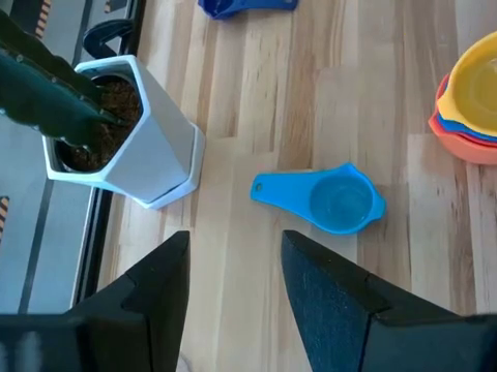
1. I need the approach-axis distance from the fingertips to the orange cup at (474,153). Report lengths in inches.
6.3
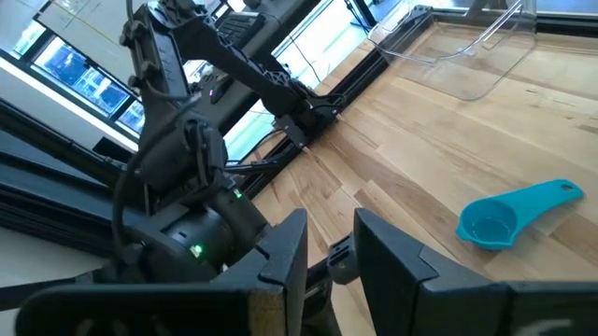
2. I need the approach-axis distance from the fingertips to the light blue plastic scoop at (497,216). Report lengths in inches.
9.0
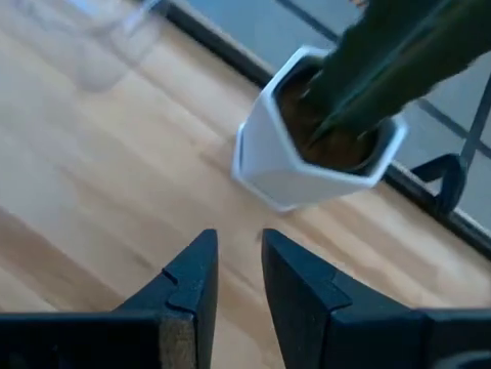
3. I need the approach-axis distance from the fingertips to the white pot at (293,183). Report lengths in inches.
7.9
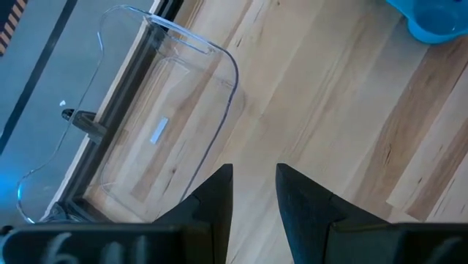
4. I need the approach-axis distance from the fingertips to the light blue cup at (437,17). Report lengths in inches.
8.1
